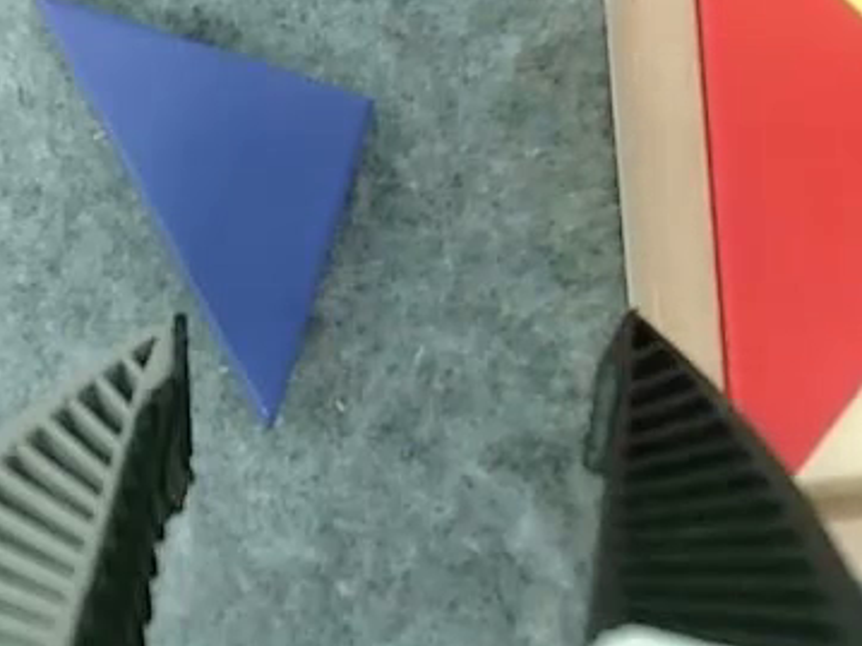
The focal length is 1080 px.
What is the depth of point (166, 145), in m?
0.146
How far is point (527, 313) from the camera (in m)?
0.163
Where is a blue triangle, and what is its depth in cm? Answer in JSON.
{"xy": [222, 171], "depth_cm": 14.7}
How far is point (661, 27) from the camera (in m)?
0.156
